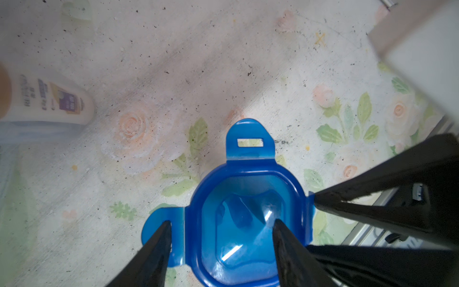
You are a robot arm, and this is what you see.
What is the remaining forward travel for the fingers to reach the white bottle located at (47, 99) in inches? 3.2 inches
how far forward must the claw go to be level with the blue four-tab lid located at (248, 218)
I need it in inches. 0.3 inches
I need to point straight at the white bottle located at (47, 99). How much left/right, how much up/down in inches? 6.3 inches left; 2.1 inches up
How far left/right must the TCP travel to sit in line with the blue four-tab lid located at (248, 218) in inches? 0.6 inches right
